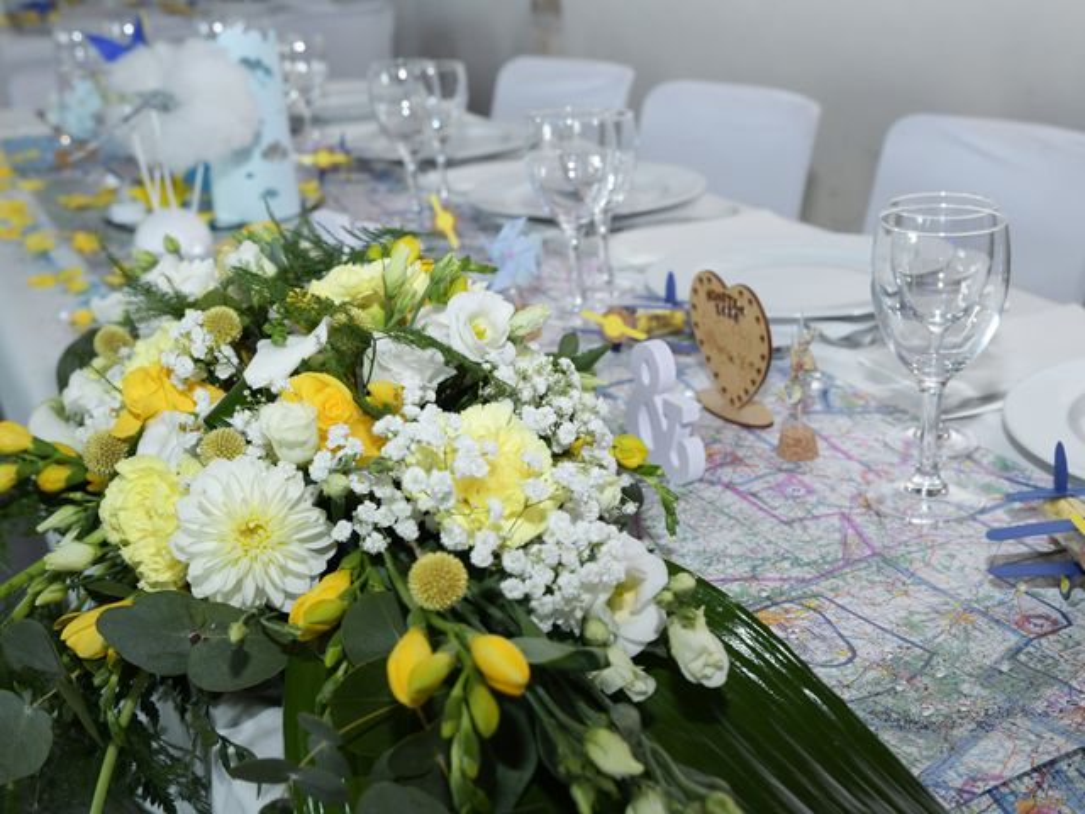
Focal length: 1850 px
Input: Depth of the wine glass near (936, 324) from the viewer?
1. 1079 mm 2. 2283 mm
Output: 1
Input: Figure out whether the wooden heart decoration or the white dinner plate near (524, 199) is nearer the camera.
1. the wooden heart decoration 2. the white dinner plate
Output: 1
Input: farther from camera: the white chrysanthemum than pixel (909, 499)?
1. No 2. Yes
Output: 1
